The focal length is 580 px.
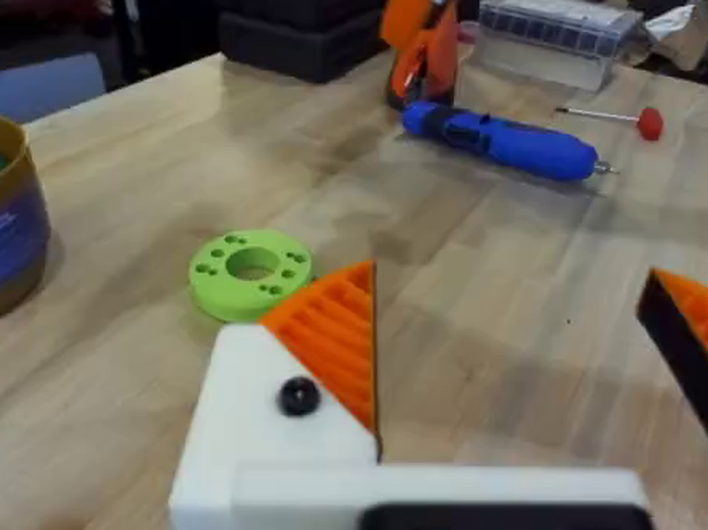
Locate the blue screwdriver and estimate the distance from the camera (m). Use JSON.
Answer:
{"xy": [499, 139], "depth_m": 0.577}

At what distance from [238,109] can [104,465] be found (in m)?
0.460

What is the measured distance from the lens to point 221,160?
22.74 inches

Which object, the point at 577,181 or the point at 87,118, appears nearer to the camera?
the point at 577,181

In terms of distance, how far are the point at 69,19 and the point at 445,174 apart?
4.351 feet

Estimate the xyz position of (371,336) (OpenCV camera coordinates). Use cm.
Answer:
(0.5, 2.0, 16.2)

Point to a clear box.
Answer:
[561, 32]

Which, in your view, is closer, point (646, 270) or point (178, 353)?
point (178, 353)

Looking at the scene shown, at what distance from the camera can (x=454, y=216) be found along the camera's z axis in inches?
20.49

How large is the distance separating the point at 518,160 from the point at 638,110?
27.5cm

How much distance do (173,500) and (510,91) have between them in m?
0.737

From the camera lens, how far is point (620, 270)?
0.468 meters

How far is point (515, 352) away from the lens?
1.284 ft

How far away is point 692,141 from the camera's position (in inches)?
26.53

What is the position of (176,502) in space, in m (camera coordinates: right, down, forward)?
(-0.040, 0.054, 0.135)

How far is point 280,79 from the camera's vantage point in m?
0.757

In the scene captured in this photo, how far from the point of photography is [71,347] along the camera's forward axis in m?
0.378

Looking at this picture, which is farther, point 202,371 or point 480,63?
point 480,63

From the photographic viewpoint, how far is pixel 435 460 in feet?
1.061
